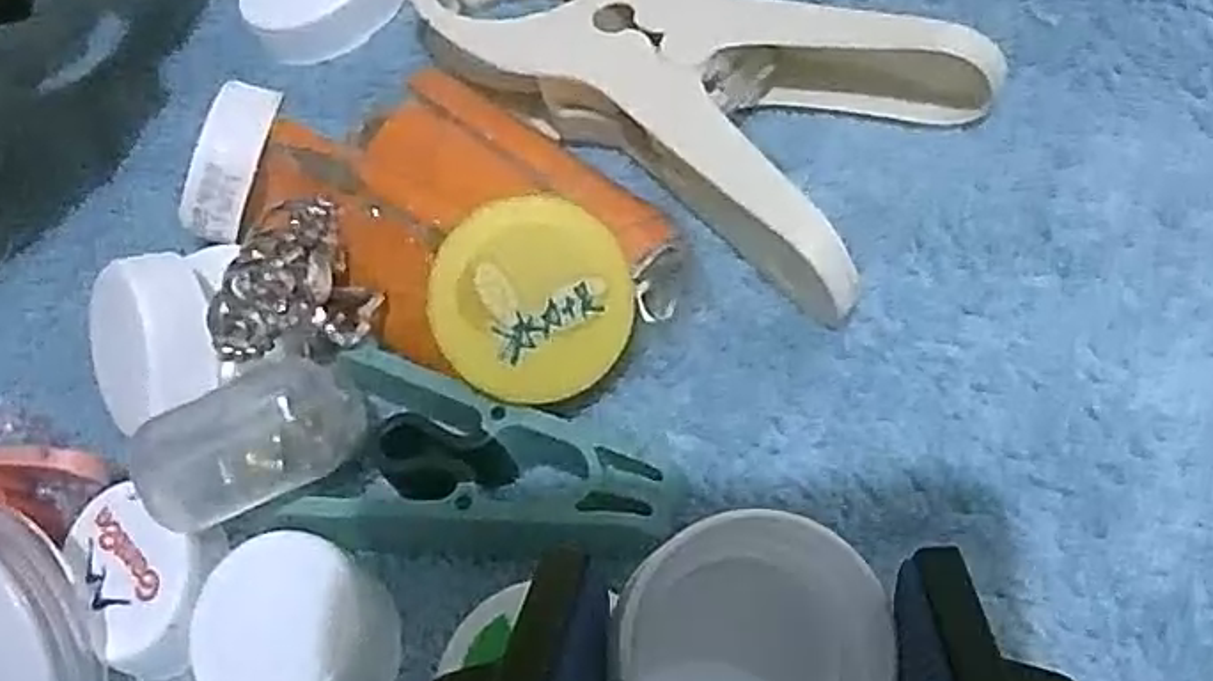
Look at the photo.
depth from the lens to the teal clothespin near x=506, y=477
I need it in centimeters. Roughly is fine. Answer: roughly 15 centimeters
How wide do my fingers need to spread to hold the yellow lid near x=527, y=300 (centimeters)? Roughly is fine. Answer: roughly 3 centimeters
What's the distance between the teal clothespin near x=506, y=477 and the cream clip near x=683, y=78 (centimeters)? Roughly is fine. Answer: roughly 7 centimeters
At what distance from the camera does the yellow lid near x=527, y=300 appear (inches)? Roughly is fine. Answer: roughly 6 inches
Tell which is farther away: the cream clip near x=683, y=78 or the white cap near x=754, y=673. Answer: the cream clip
